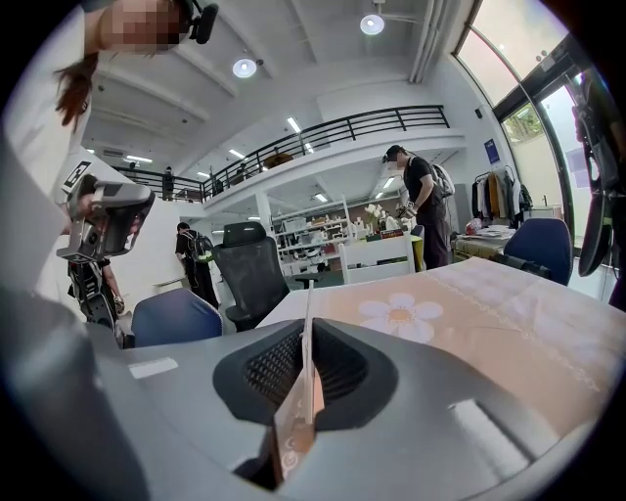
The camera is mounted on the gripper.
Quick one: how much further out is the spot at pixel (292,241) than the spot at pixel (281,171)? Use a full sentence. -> Seen from the camera, the spot at pixel (292,241) lies further off than the spot at pixel (281,171) by about 0.85 m.
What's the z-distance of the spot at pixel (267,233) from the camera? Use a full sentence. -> The depth of the spot at pixel (267,233) is 3.77 m.
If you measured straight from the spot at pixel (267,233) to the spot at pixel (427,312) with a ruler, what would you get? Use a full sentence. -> The 3D distance between the spot at pixel (267,233) and the spot at pixel (427,312) comes to 3.84 m.
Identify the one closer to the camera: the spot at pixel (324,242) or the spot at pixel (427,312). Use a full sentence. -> Comparing the spot at pixel (324,242) and the spot at pixel (427,312), the smaller distance from the camera belongs to the spot at pixel (427,312).
